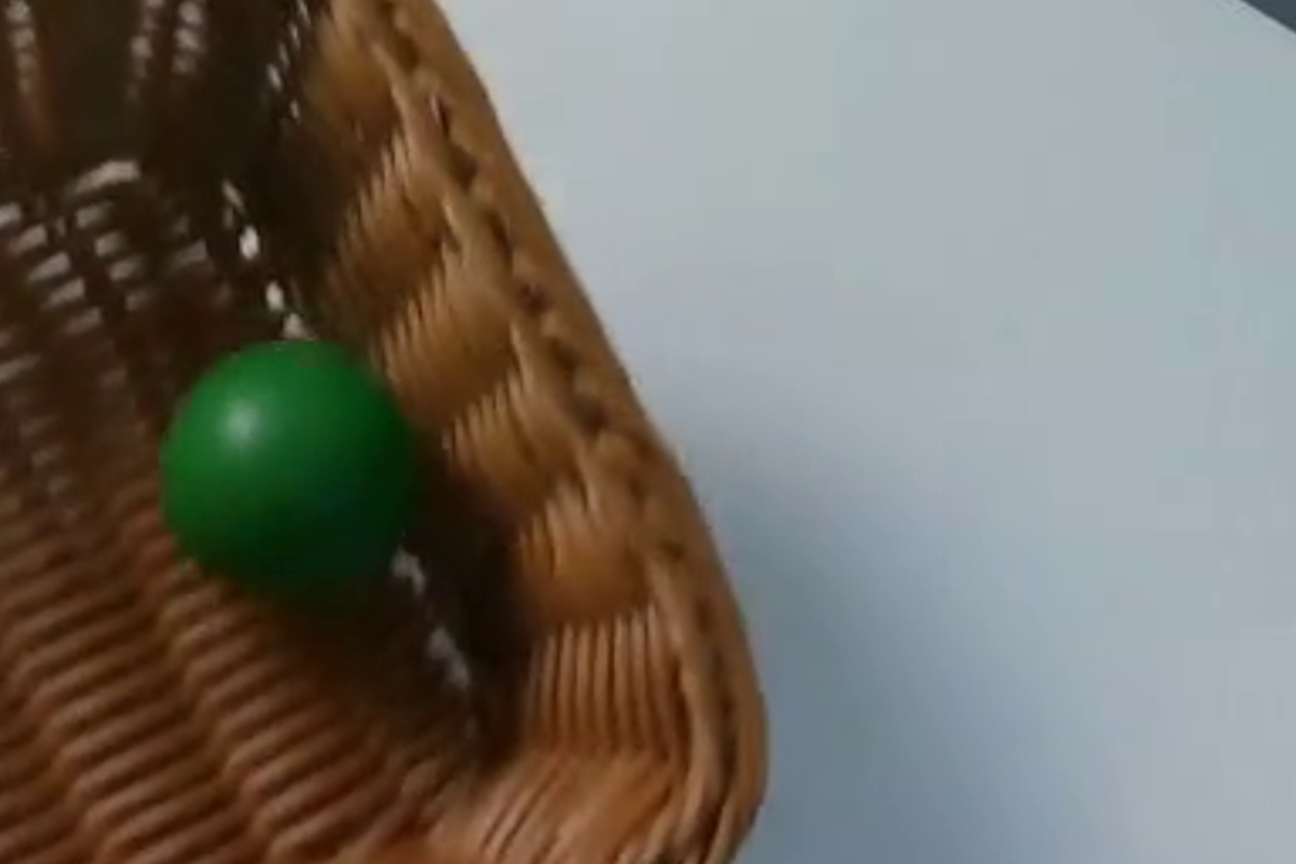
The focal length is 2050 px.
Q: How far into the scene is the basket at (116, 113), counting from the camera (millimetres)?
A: approx. 406 mm
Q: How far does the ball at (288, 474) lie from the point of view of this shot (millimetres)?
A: approx. 381 mm
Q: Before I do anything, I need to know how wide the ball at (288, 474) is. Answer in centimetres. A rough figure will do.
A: approx. 5 cm
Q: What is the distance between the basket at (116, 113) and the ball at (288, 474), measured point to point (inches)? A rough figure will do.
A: approx. 3 in
